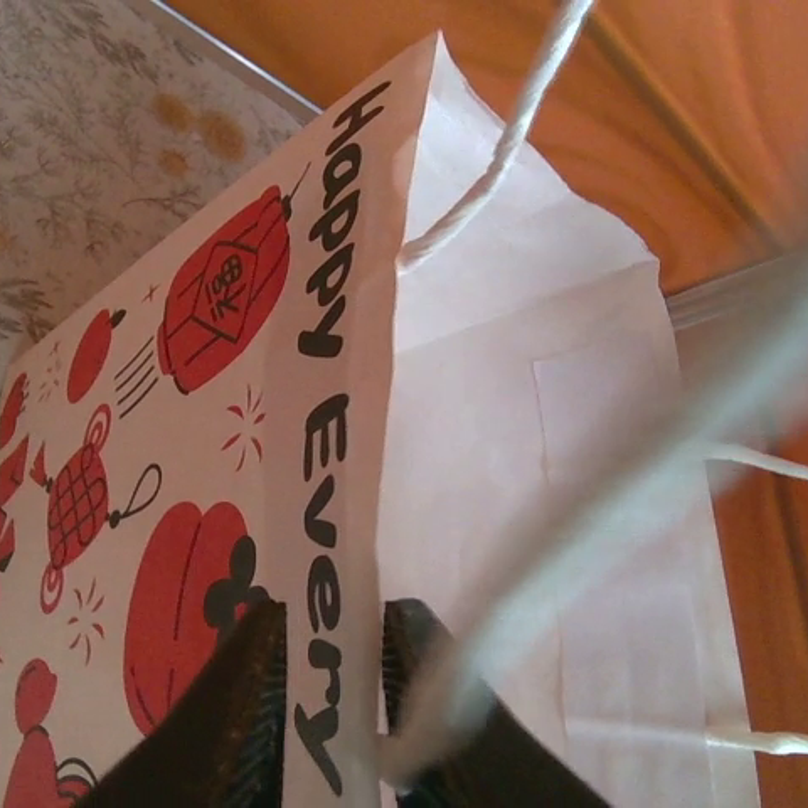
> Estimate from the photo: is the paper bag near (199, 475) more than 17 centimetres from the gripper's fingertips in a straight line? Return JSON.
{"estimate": false}
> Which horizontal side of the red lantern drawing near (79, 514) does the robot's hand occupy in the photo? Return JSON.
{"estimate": "right"}
